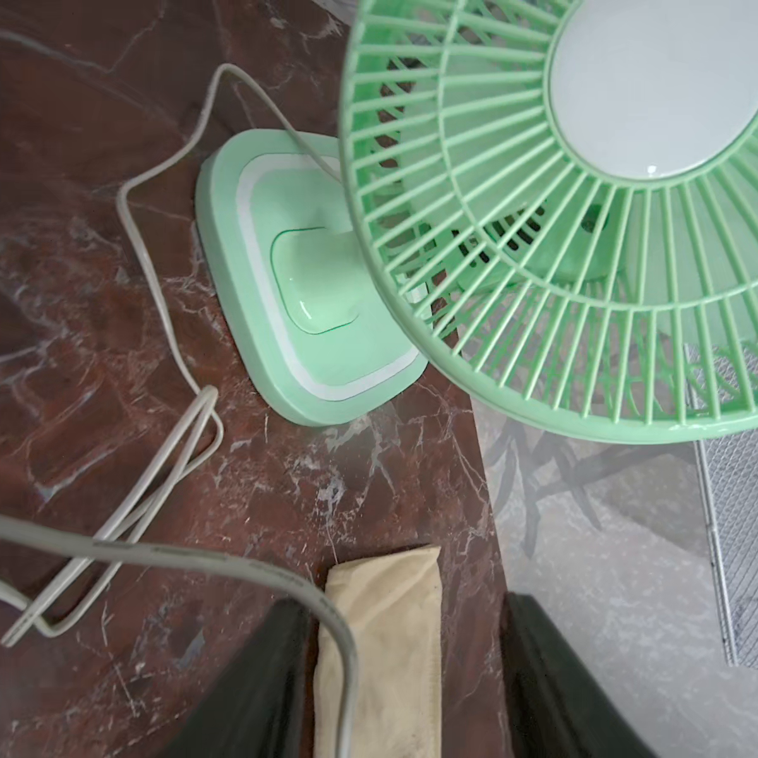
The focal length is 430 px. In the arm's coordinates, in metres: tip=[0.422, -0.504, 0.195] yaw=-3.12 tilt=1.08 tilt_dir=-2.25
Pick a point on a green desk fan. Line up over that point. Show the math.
Green desk fan: pixel (681, 206)
Spot straight below the gripper: (119, 558)
Error right in the image ≈ 0.061 m
Error up in the image ≈ 0.106 m
Image right, in the arm's axes = (cos(yaw), sin(yaw)) = (cos(-3.12), sin(-3.12)) = (-1.000, -0.022)
Image up, in the arm's axes = (-sin(yaw), cos(yaw)) = (0.022, -1.000)
Move = error right · image right + error up · image up = 0.061 · (-1.000, -0.022) + 0.106 · (0.022, -1.000) = (-0.059, -0.107) m
Goal = tip + move = (0.422, -0.504) + (-0.059, -0.107) = (0.363, -0.611) m
Length of the move = √((-0.059)² + (-0.107)²) = 0.122 m
Lined up before the move (within 0.02 m)? 0.122 ≥ 0.02, so no
